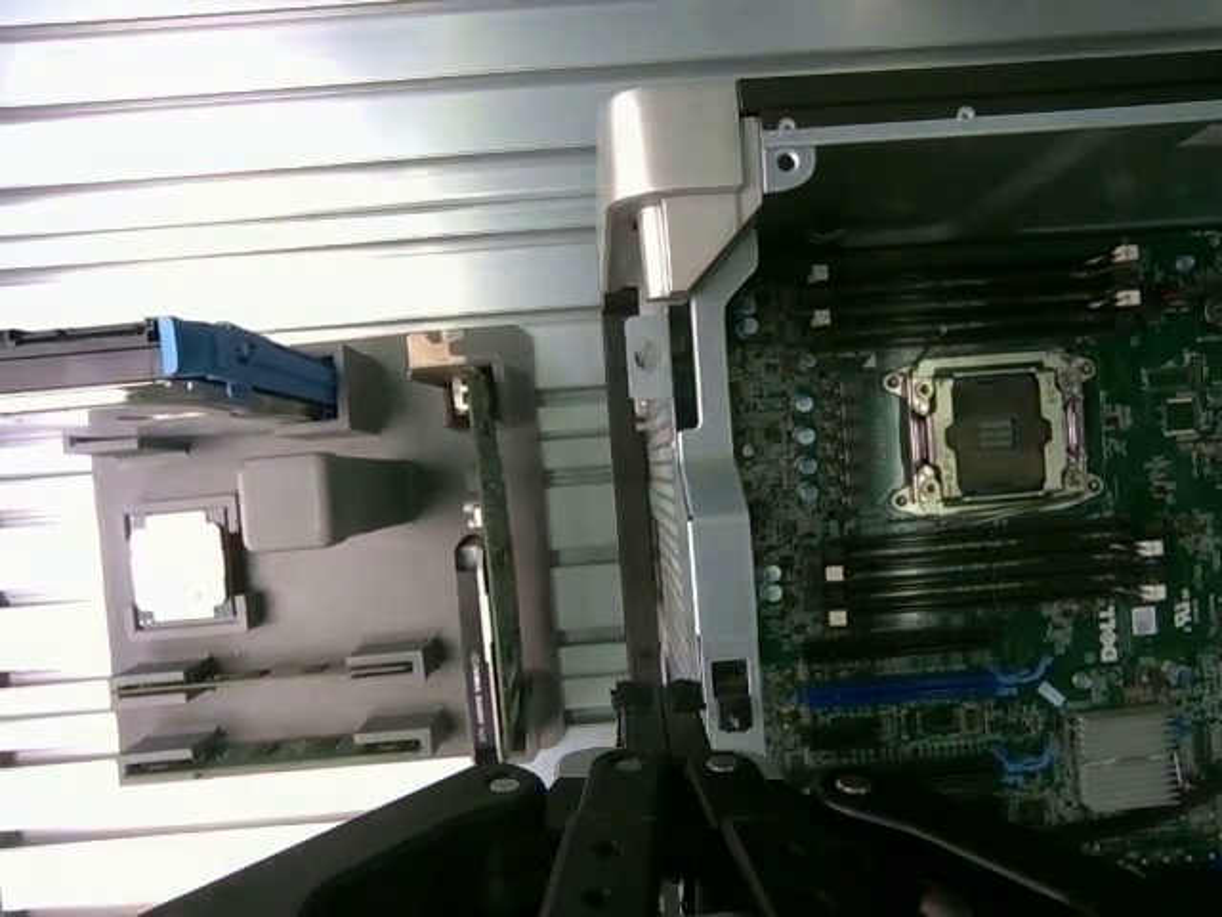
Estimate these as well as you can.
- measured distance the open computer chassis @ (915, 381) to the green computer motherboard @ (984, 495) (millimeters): 63
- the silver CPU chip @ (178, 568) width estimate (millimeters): 43
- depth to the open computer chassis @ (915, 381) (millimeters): 353
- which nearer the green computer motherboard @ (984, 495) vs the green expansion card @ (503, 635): green expansion card
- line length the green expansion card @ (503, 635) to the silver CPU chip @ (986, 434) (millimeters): 242
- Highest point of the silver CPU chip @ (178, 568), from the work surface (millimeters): 22
